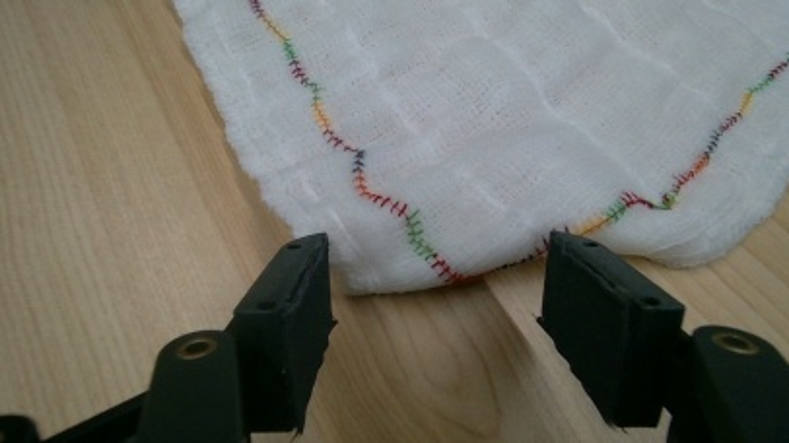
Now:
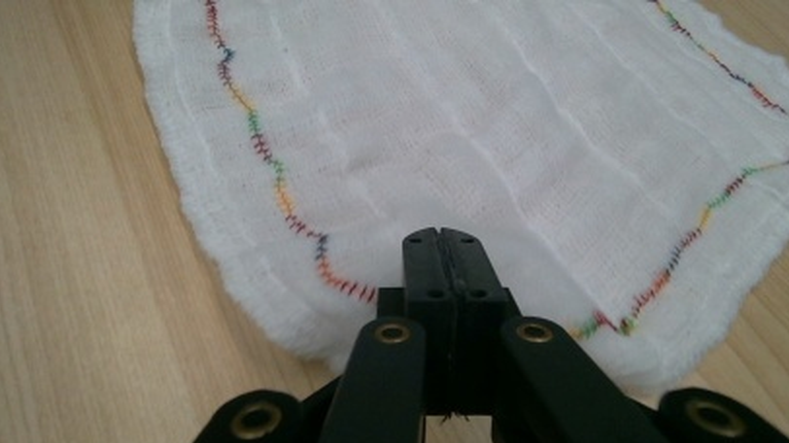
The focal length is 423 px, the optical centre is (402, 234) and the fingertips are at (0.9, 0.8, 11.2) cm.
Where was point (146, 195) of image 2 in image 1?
[187, 114]
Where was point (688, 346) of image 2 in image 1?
[733, 221]
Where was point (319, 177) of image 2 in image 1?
[353, 90]
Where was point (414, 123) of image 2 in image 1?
[437, 29]
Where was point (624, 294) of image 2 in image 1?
[663, 173]
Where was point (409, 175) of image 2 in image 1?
[435, 79]
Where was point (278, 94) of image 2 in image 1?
[307, 16]
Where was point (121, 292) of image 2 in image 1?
[173, 197]
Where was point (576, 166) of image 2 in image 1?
[604, 58]
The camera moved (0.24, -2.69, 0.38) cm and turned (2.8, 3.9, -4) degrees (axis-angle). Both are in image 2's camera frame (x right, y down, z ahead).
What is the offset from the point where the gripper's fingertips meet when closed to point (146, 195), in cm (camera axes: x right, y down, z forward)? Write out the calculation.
Same point in image 1: (187, 114)
Lens distortion: small
With the camera's turn undone = (187, 114) rotated by (-2.8, -3.9, 4) degrees = (161, 116)
Shift in y = 116 - 195 = -79 px
Pixels from centre = 116 - 234 = -118 px
Depth = (focal length * move down - pixels from centre * move ahead) / shift = (423 * (-2.69) - (-118) * 0.38) / (-79) = (-1137.87 - (-44.84)) / (-79) = -1093.03 / (-79) = 13.8 cm
Right of the camera = (x - centre x) * depth / focal length = (146 - 402) * 13.8 / 423 = -8.4 cm
Down from the camera = (y - centre y) * depth / focal length = (195 - 234) * 13.8 / 423 = -1.3 cm
From the fingertips = (right, down, depth) - fingertips = (-8.4, -1.3, 13.8) - (0.9, 0.8, 11.2) = (-9.3, -2.1, 2.6) cm
Would closing now pinch that exact spot? no
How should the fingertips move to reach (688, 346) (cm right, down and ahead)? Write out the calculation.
Same point in image 1: (733, 221)
Lens distortion: small
With the camera's turn undone = (733, 221) rotated by (-2.8, -3.9, 4) degrees = (689, 263)
Shift in y = 263 - 346 = -83 px
Pixels from centre = 263 - 234 = 29 px
Depth = (focal length * move down - pixels from centre * move ahead) / shift = (423 * (-2.69) - 29 * 0.38) / (-83) = (-1137.87 - 11.02) / (-83) = -1148.89 / (-83) = 13.8 cm
Right of the camera = (x - centre x) * depth / focal length = (688 - 402) * 13.8 / 423 = 9.3 cm
Down from the camera = (y - centre y) * depth / focal length = (346 - 234) * 13.8 / 423 = 3.7 cm
From the fingertips = (right, down, depth) - fingertips = (9.3, 3.7, 13.8) - (0.9, 0.8, 11.2) = (8.4, 2.9, 2.6) cm
Would closing now pinch that exact spot? no
